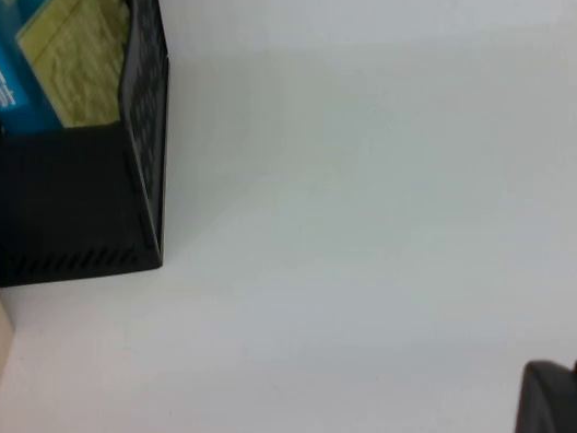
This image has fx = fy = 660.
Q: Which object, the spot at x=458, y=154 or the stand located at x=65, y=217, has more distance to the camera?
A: The spot at x=458, y=154.
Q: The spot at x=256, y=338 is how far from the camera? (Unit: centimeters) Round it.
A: Around 32 centimeters.
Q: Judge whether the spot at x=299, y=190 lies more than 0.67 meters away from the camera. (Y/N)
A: N.
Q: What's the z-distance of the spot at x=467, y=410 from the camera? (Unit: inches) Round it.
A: Around 11 inches.
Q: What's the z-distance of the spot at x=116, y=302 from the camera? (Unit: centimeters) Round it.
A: Around 34 centimeters.
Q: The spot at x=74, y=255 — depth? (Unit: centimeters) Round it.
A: Around 34 centimeters.
